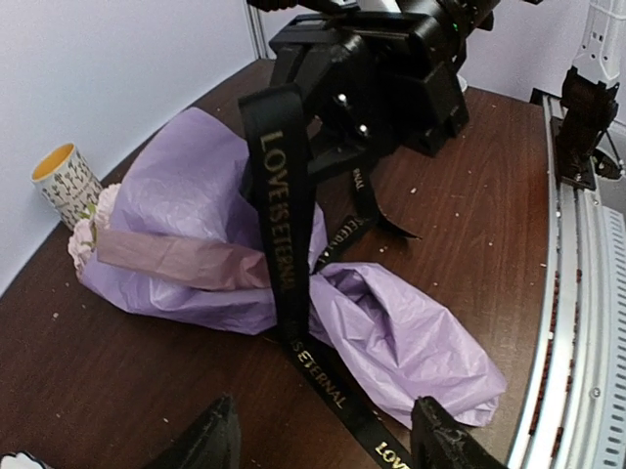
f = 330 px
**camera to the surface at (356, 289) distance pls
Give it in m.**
0.270

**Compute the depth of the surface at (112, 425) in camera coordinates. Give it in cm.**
25.1

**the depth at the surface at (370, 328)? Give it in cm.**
24.1

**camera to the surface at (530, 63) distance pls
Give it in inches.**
20.5

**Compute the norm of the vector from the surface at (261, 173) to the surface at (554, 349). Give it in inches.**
12.1

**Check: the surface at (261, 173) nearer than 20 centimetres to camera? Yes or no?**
Yes

